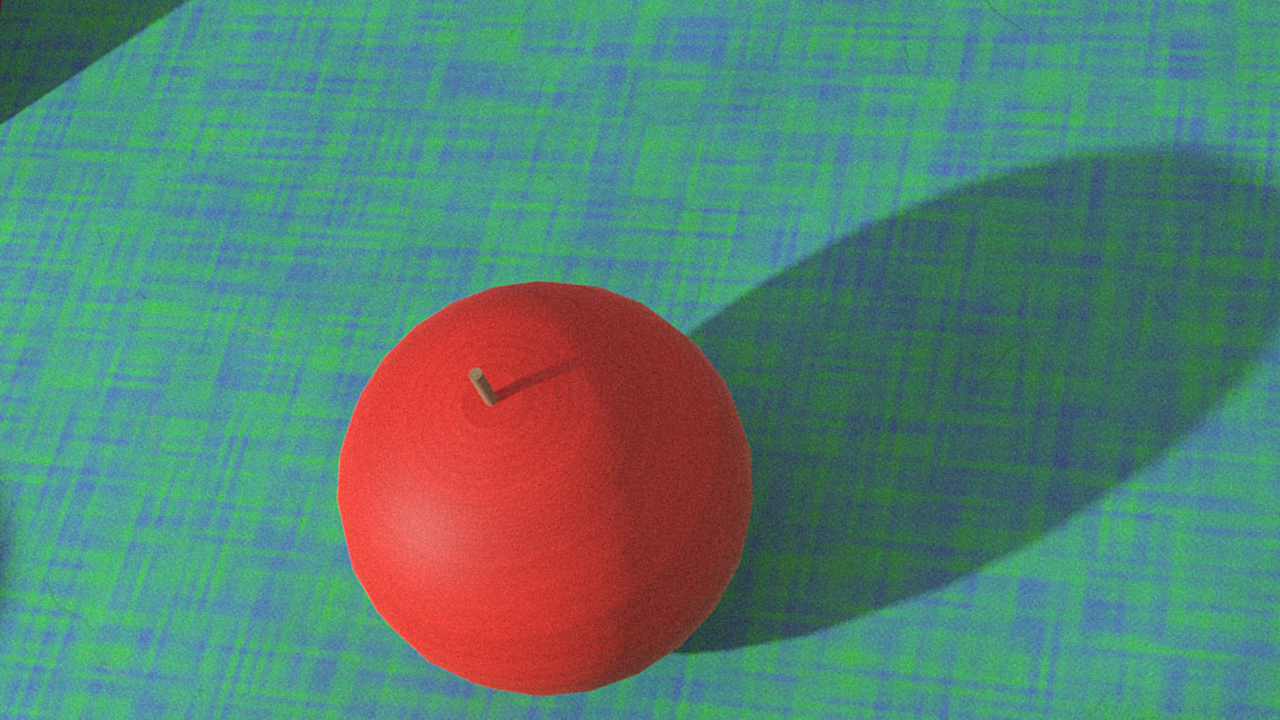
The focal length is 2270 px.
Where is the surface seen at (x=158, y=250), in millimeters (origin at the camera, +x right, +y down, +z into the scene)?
(-116, -26, 549)

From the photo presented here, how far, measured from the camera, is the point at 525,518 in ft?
1.34

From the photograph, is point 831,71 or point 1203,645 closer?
point 1203,645

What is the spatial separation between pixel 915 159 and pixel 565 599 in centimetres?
15.1

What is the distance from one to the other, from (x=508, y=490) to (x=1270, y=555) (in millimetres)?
153

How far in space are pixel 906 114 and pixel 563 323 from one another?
12.7 cm

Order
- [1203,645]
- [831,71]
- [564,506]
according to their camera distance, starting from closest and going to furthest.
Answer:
[564,506]
[1203,645]
[831,71]

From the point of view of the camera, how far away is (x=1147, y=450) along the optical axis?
46.4cm

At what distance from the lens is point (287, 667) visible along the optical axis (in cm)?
48.6

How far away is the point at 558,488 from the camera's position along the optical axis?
41.0cm

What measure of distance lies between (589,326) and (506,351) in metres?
0.02

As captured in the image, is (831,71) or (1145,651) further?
(831,71)

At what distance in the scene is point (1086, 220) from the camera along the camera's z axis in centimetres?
49.3

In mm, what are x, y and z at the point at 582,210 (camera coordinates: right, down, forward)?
(-13, -35, 525)

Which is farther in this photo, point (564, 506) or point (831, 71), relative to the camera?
point (831, 71)

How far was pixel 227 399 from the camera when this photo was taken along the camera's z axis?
20.59 inches

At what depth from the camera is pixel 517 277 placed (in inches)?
20.49

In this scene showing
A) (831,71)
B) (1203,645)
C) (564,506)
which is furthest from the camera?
(831,71)

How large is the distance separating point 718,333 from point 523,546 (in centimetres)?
10.6

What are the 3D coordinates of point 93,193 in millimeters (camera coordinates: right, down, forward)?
(-135, -41, 562)

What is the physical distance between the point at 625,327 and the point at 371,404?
0.05 metres

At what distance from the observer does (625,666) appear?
1.415ft

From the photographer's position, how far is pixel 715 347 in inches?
19.66
